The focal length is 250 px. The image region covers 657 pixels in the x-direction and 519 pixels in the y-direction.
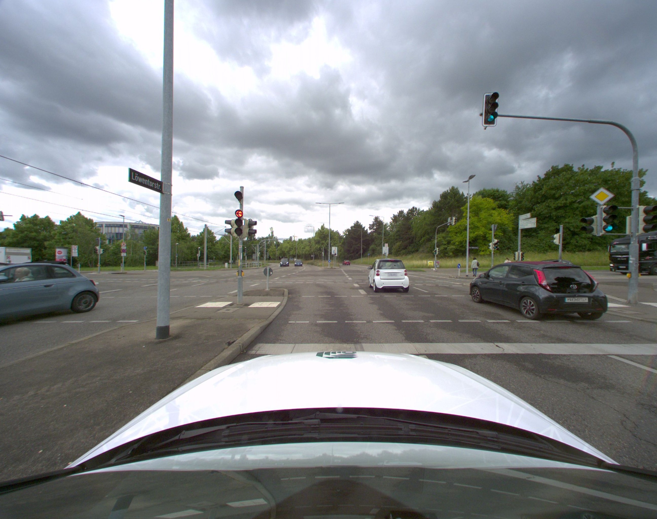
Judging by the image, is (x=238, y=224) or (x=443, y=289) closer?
(x=238, y=224)

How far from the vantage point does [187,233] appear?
62.6 metres

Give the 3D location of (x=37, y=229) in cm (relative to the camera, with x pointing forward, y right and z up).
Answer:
(5320, -6393, 603)

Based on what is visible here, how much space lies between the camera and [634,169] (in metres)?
7.94

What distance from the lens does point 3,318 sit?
575 centimetres

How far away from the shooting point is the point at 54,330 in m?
5.46

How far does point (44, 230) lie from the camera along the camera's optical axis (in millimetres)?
54847

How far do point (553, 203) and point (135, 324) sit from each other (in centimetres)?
5824

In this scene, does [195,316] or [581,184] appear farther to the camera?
[581,184]

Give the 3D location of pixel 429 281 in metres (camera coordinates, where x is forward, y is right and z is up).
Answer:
(16.91, 6.62, -1.58)

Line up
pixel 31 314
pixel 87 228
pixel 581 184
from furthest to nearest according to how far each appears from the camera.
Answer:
pixel 87 228
pixel 581 184
pixel 31 314

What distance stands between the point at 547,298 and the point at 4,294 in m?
12.6

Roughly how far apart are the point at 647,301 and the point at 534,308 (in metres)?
6.05

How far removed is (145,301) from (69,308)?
2.17 meters

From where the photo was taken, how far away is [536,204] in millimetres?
45825

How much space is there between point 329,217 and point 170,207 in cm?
3909

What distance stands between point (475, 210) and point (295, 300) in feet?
165

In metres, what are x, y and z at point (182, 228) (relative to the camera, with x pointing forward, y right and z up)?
(63.30, -38.89, 7.57)

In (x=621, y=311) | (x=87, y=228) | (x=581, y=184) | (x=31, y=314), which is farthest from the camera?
(x=87, y=228)

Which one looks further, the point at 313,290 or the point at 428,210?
the point at 428,210

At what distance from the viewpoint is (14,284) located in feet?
19.7

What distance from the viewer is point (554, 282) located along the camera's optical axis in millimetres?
5777

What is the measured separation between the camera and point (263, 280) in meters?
18.0
